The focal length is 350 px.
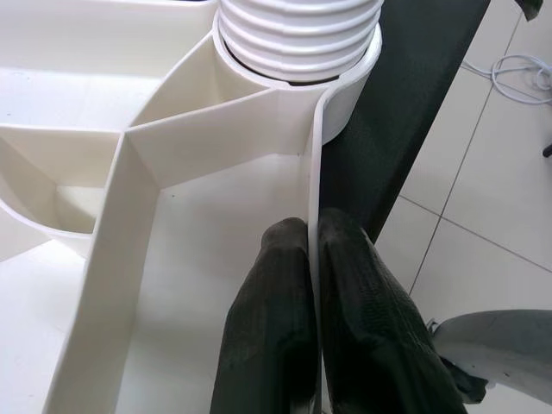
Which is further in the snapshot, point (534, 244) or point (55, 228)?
point (534, 244)

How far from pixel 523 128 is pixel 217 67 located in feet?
3.740

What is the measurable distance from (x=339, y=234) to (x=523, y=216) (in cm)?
103.0

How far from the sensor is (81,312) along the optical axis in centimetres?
10.1

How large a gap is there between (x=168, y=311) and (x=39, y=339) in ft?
0.191

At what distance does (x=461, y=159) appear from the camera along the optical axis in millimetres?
963

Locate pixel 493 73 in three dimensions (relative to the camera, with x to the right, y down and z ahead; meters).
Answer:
(0.680, -0.418, 1.087)

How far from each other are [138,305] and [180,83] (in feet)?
0.311

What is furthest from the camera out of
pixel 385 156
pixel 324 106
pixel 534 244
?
pixel 534 244

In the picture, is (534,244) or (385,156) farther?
(534,244)

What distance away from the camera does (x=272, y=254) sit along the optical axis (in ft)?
0.241

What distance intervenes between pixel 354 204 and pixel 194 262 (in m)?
0.071

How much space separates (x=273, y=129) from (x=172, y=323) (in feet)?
0.281

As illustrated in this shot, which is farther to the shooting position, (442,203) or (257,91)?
(442,203)

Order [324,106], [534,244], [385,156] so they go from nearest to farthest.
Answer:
[324,106]
[385,156]
[534,244]

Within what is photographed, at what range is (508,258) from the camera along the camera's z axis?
0.851 meters

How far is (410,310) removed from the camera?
62 mm

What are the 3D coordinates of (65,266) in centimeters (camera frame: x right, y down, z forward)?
(-9.5, 2.7, 15.5)

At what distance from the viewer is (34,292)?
150 millimetres

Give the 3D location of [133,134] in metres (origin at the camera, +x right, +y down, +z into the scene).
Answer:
(-0.052, -0.026, 0.126)

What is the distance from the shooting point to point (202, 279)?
0.140 metres

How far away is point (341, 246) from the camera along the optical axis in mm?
72

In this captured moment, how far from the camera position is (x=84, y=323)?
10.2 cm
